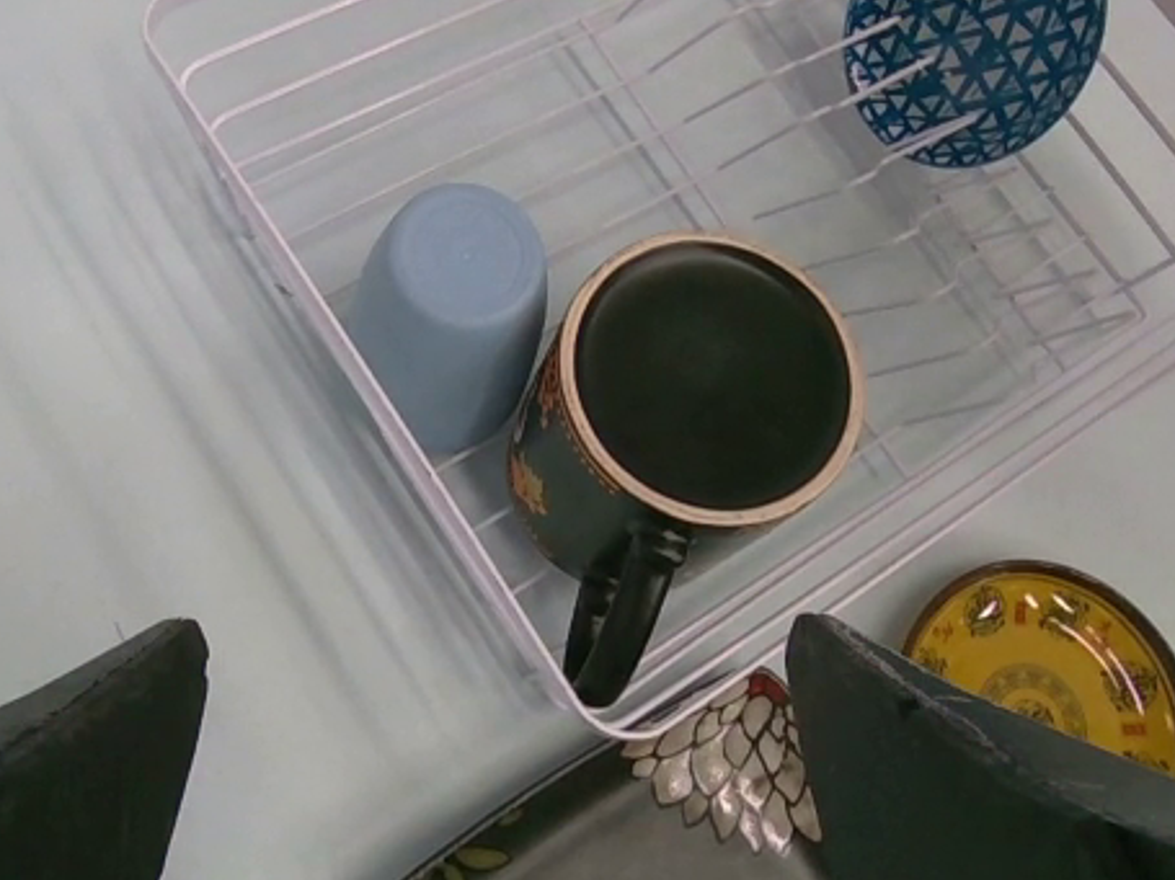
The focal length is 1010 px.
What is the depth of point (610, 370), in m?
0.323
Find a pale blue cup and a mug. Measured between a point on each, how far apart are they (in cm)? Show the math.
Pale blue cup: pixel (448, 313), depth ≈ 32.1 cm
Mug: pixel (693, 403), depth ≈ 32.5 cm
Difference in the image plane ≈ 8.4 cm
Depth difference = 32.5 - 32.1 = 0.4 cm
Total distance = √(difference in the image plane² + depth difference²) = √(8.4² + 0.4²) = 8.4 cm
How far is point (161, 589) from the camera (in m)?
0.400
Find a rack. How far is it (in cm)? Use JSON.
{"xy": [618, 60], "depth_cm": 51.1}
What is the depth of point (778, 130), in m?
0.515
